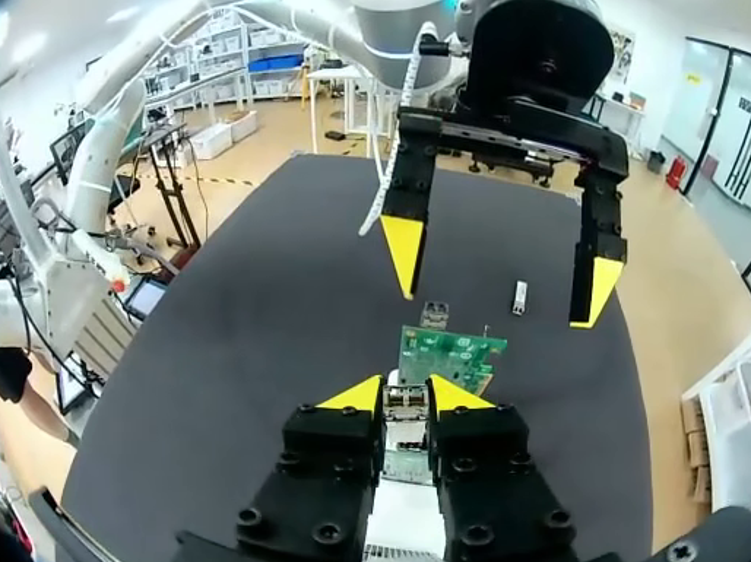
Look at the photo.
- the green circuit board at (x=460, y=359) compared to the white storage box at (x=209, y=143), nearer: the green circuit board
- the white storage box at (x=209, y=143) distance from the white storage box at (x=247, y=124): 58.1 cm
